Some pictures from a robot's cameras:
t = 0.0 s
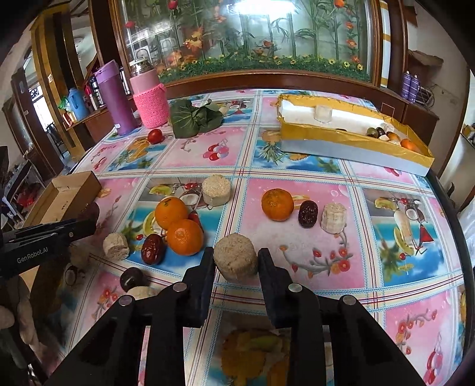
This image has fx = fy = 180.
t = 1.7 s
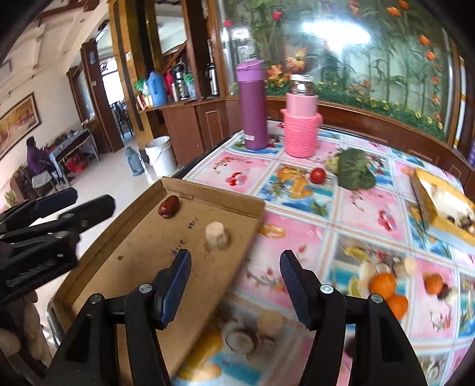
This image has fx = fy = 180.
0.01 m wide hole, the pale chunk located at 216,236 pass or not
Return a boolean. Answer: False
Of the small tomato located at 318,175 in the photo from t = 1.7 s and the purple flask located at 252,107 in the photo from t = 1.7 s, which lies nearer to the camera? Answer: The small tomato.
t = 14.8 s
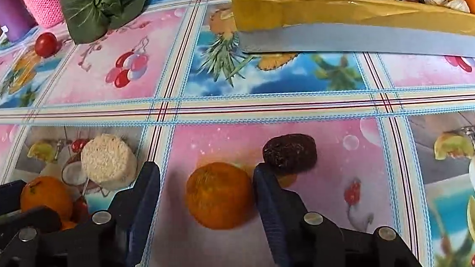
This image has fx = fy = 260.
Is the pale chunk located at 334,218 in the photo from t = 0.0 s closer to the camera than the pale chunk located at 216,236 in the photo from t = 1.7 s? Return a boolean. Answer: True
